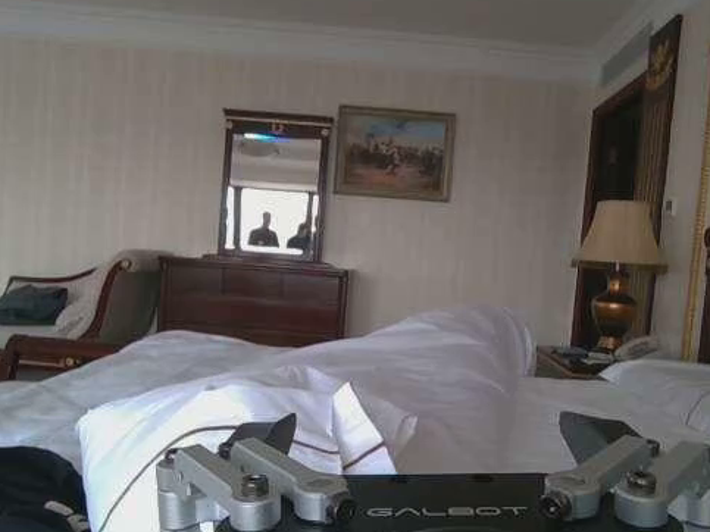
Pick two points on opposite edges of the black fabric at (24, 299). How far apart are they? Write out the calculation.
Real size ~ 24.3 cm
Opposite edges: (24, 285), (24, 324)
Size in pixels = 324 - 285 = 39 px
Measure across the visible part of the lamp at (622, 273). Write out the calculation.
Real size ~ 56.7 cm
Opposite edges: (602, 201), (634, 317)
Size in pixels = sqrt((634 - 602)**2 + (317 - 201)**2) = 120 px
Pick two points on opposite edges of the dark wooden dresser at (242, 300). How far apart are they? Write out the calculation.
Real size ~ 113.3 cm
Opposite edges: (161, 295), (346, 308)
Size in pixels = sqrt((346 - 161)**2 + (308 - 295)**2) = 185 px
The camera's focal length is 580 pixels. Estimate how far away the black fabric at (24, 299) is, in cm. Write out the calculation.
Depth = focal length * real size / size in pixels = 580 * 24.3 / 39 = 361.4 cm
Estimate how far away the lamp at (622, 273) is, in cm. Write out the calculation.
Depth = focal length * real size / size in pixels = 580 * 56.7 / 120 = 274.1 cm
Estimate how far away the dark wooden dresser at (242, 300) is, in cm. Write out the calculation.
Depth = focal length * real size / size in pixels = 580 * 113.3 / 185 = 355.2 cm
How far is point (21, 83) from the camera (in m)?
3.922
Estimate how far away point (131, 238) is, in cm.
398.9
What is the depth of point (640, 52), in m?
3.262
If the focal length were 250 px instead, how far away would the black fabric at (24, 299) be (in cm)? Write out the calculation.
Depth = focal length * real size / size in pixels = 250 * 24.3 / 39 = 155.8 cm
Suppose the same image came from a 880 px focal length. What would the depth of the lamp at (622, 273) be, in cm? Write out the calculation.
Depth = focal length * real size / size in pixels = 880 * 56.7 / 120 = 415.8 cm
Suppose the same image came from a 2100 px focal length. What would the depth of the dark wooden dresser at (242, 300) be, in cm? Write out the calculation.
Depth = focal length * real size / size in pixels = 2100 * 113.3 / 185 = 1286.1 cm
